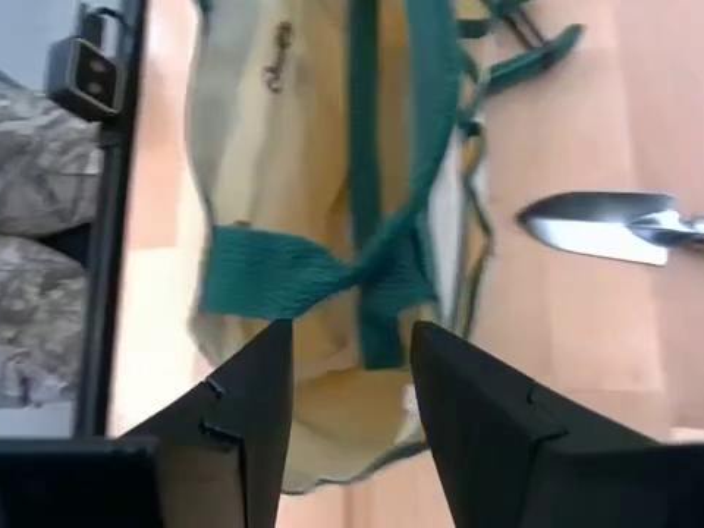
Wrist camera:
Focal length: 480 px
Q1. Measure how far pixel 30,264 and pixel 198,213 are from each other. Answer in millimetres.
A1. I'd say 543 millimeters.

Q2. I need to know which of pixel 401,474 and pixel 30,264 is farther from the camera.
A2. Farther: pixel 30,264

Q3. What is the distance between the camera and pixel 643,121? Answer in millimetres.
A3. I'd say 254 millimeters.

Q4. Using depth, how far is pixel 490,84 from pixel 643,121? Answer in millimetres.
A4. 78 millimeters or so.

